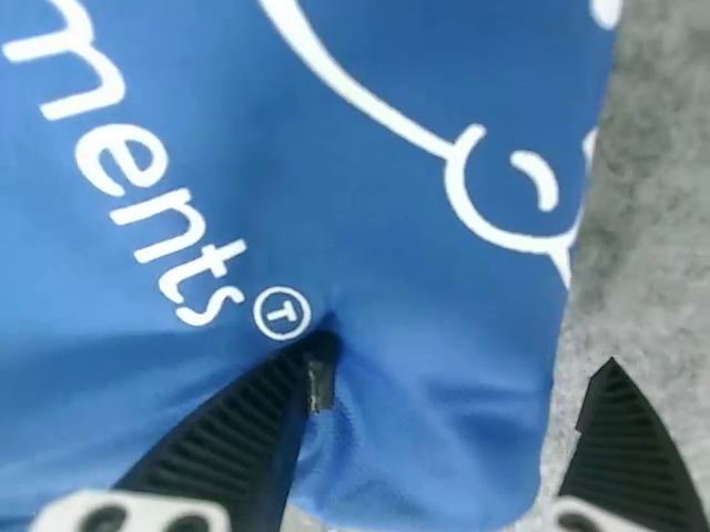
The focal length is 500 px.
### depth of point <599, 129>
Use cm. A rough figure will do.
10 centimeters

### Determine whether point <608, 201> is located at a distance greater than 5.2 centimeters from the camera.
yes

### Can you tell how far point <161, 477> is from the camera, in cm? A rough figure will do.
8 centimeters

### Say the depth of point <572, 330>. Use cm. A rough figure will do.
13 centimeters

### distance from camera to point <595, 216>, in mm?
114 millimeters

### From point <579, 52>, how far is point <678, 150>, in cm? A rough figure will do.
3 centimeters

